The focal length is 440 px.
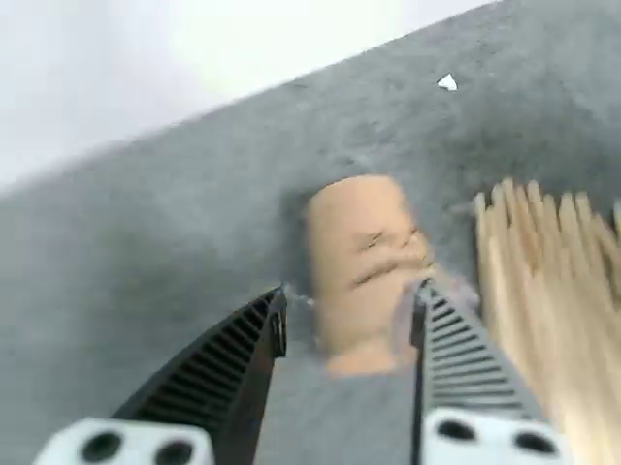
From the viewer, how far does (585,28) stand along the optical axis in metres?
0.255

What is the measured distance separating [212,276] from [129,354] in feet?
0.241

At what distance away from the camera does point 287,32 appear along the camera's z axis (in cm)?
27.2

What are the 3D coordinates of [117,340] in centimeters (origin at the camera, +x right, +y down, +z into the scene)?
(-12.6, 7.2, 28.7)

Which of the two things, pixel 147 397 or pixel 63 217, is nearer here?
pixel 147 397

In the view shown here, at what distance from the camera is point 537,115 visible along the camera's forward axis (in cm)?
24.9

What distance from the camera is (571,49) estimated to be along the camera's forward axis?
0.254m

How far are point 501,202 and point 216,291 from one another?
0.175 meters

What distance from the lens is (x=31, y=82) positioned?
27.0 cm

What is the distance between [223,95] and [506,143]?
0.186 meters

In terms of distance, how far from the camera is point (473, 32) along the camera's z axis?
0.274 meters

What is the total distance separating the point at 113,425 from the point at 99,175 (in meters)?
0.289

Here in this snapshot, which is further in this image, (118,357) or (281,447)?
(118,357)

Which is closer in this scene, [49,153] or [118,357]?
[118,357]

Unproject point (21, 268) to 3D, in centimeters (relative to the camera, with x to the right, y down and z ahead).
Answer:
(-21.4, 2.8, 32.5)

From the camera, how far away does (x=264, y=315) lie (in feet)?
0.388

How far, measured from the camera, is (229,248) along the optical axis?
28.0cm

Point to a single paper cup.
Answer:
[364,243]
